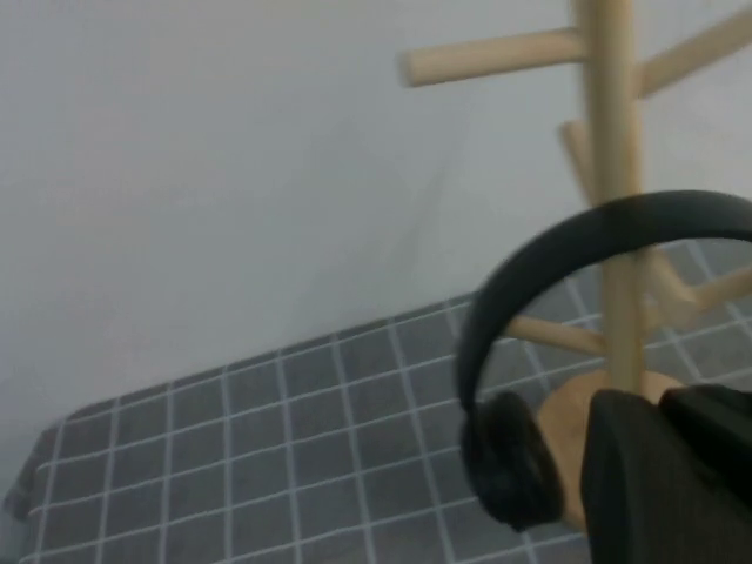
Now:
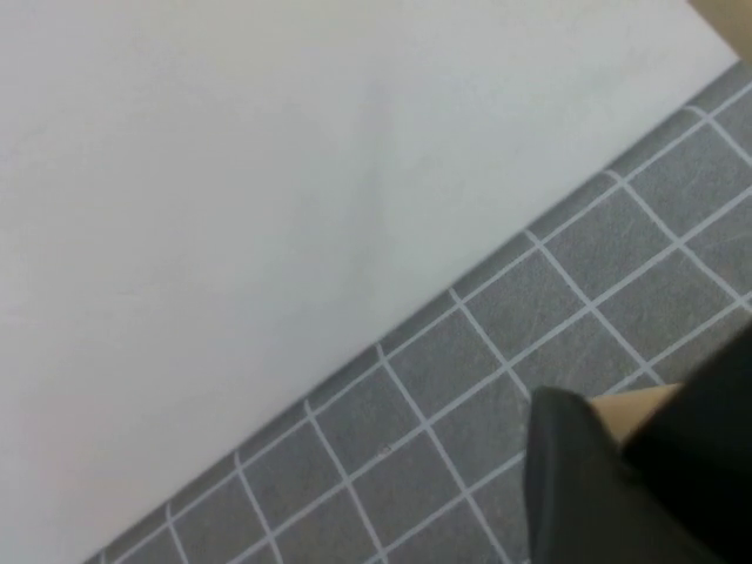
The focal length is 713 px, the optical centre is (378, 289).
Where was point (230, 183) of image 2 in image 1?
[380, 170]
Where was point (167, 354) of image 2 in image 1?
[296, 255]
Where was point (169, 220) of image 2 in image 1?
[339, 176]
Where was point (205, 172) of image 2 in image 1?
[370, 157]
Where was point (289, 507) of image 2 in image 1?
[321, 386]
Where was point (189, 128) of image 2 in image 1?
[374, 131]
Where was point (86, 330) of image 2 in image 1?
[264, 219]
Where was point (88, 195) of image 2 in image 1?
[307, 145]
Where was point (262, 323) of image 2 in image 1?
[355, 262]
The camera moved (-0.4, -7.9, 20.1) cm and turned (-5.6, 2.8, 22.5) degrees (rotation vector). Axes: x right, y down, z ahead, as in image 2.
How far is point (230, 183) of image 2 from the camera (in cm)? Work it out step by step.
In image 1: (380, 170)
Lens distortion: small
Without the rotation = (380, 170) rotated by (5.6, -2.8, -22.5) degrees = (285, 114)
Parallax in y = 114 - 183 = -69 px
Pixels from centre = 114 - 289 = -175 px
Depth = (focal length * move down - pixels from centre * move ahead) / parallax = (713 * (-7.9) - (-175) * 20.1) / (-69) = (-5632.7 - (-3517.5)) / (-69) = -2115.2 / (-69) = 30.7 cm
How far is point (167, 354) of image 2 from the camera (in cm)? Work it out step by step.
In image 1: (296, 255)
Lens distortion: small
Without the rotation = (296, 255) rotated by (5.6, -2.8, -22.5) degrees = (240, 227)
Parallax in y = 227 - 354 = -127 px
Pixels from centre = 227 - 289 = -62 px
Depth = (focal length * move down - pixels from centre * move ahead) / parallax = (713 * (-7.9) - (-62) * 20.1) / (-127) = (-5632.7 - (-1246.2)) / (-127) = -4386.5 / (-127) = 34.5 cm
